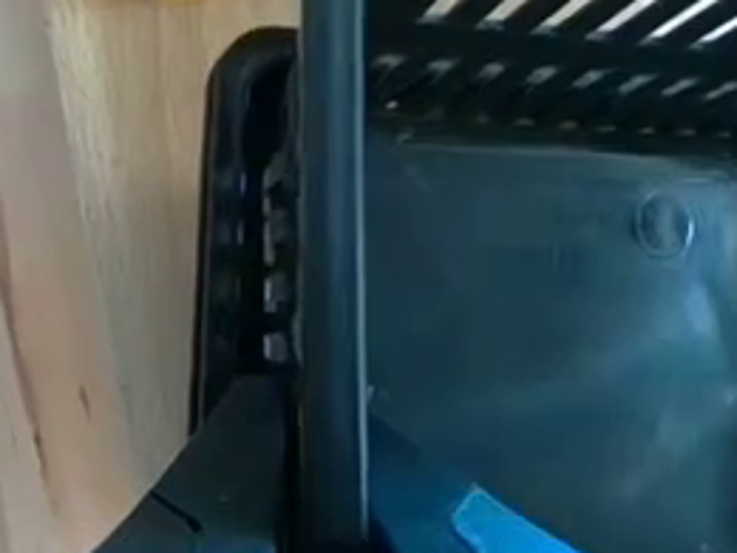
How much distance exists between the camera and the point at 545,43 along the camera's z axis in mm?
137

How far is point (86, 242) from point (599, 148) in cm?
11.5

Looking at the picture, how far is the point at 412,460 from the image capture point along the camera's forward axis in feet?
0.275

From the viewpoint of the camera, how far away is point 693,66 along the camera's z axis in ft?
0.490

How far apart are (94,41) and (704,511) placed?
6.36 inches

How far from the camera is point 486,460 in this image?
0.518 ft

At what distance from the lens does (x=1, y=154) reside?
20.3 centimetres

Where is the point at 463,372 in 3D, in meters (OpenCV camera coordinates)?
(0.015, 0.016, 0.158)

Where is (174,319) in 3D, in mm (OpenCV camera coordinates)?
(-47, 10, 221)

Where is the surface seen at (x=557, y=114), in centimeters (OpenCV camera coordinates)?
(3.2, -2.8, 16.6)

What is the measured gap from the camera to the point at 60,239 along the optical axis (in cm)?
20.9

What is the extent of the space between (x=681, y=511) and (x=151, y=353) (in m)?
0.117

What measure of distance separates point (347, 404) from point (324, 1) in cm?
3.6

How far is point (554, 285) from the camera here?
16.9 cm

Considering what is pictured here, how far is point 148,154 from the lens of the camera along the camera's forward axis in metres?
0.217

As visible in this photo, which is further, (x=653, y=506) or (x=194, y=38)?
(x=194, y=38)

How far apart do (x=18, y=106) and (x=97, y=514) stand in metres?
0.099

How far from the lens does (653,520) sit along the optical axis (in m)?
0.172
